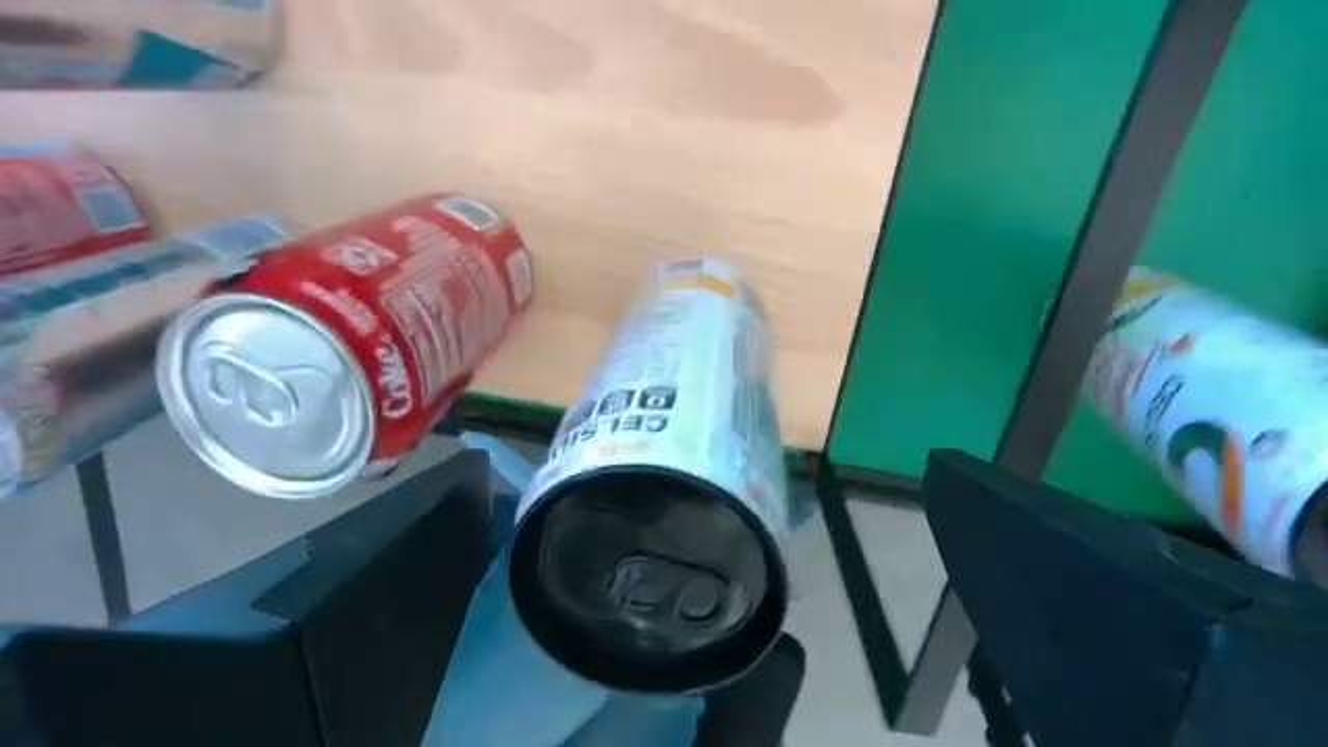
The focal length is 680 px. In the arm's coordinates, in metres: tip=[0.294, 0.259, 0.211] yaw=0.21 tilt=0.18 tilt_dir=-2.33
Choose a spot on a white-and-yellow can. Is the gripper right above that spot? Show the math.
White-and-yellow can: pixel (660, 488)
Where the gripper would land: (754, 238)
Gap right in the picture ≈ -0.013 m
Gap up in the picture ≈ -0.013 m
Picture right, in the arm's axes = (cos(yaw), sin(yaw)) = (cos(0.21), sin(0.21)) = (0.978, 0.208)
Picture up, in the arm's axes = (-sin(yaw), cos(yaw)) = (-0.208, 0.978)
Move = gap right * picture right + gap up * picture up = -0.013 * (0.978, 0.208) + (-0.013) * (-0.208, 0.978) = (-0.010, -0.015) m
Target = tip + move = (0.294, 0.259) + (-0.010, -0.015) = (0.284, 0.244) m
Length of the move = sqrt((-0.010)^2 + (-0.015)^2) = 0.018 m
Lined up (within 0.02 m)? 0.018 < 0.02, so yes
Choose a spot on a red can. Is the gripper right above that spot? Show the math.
Red can: pixel (343, 364)
Where the gripper would land: (754, 238)
Gap right in the picture ≈ -0.089 m
Gap up in the picture ≈ -0.001 m
Picture right, in the arm's axes = (cos(yaw), sin(yaw)) = (cos(0.21), sin(0.21)) = (0.978, 0.208)
Picture up, in the arm's axes = (-sin(yaw), cos(yaw)) = (-0.208, 0.978)
Move = gap right * picture right + gap up * picture up = -0.089 * (0.978, 0.208) + (-0.001) * (-0.208, 0.978) = (-0.087, -0.019) m
Target = tip + move = (0.294, 0.259) + (-0.087, -0.019) = (0.207, 0.240) m
Length of the move = sqrt((-0.087)^2 + (-0.019)^2) = 0.089 m
Lined up (within 0.02 m)? 0.089 >= 0.02, so no
